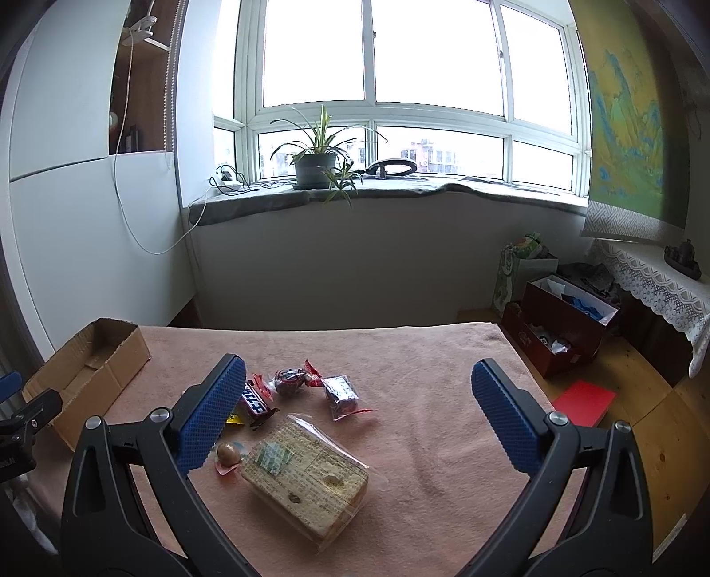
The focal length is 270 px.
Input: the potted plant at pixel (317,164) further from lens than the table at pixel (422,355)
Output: Yes
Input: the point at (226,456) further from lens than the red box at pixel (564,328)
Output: No
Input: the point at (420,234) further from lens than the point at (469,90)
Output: No
